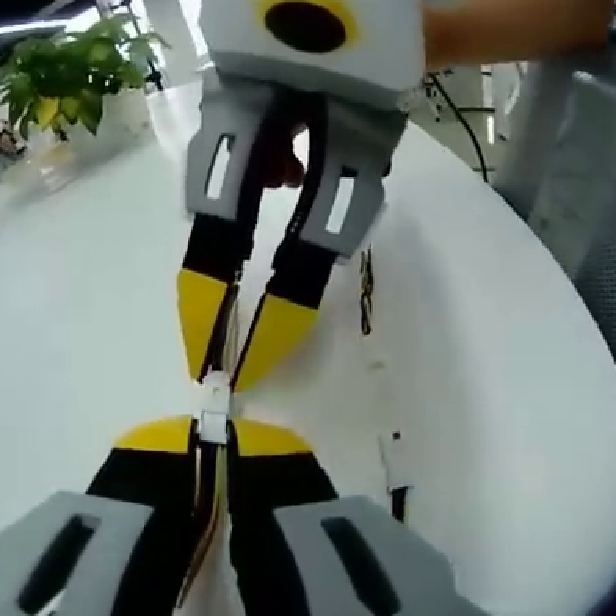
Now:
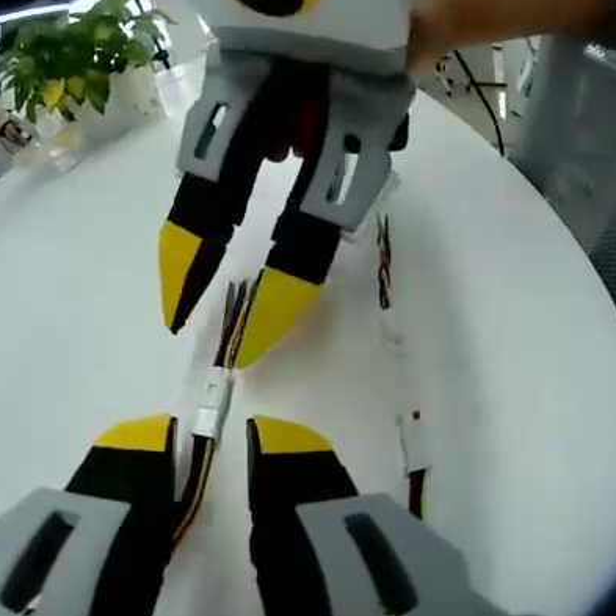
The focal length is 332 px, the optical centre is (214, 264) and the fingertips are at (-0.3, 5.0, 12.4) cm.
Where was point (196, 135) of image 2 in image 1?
[204, 170]
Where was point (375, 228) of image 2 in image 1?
[360, 253]
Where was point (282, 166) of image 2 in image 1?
[278, 192]
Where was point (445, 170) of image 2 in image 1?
[431, 195]
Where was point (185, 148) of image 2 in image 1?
[193, 182]
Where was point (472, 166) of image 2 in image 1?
[457, 192]
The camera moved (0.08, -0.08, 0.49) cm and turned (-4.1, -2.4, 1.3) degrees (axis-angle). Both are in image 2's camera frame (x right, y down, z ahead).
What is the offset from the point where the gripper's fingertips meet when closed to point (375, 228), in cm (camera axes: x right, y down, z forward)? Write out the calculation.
In image 1: (360, 253)
Lens distortion: too large to triangulate
Depth ≈ 19.3 cm
Right of the camera ≈ 10.3 cm
Down from the camera ≈ -2.3 cm
Offset = (right, down, depth) − fingertips = (10.3, -2.3, 19.3) − (-0.3, 5.0, 12.4) = (10.6, -7.3, 6.9) cm
If I closed now, would that point be between the fingertips? no
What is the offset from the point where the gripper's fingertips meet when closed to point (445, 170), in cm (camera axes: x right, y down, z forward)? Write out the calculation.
In image 1: (431, 195)
Lens distortion: too large to triangulate
Depth ≈ 21.1 cm
Right of the camera ≈ 18.7 cm
Down from the camera ≈ -7.6 cm
Offset = (right, down, depth) − fingertips = (18.7, -7.6, 21.1) − (-0.3, 5.0, 12.4) = (19.0, -12.6, 8.7) cm
If I closed now, would that point be between the fingertips? no
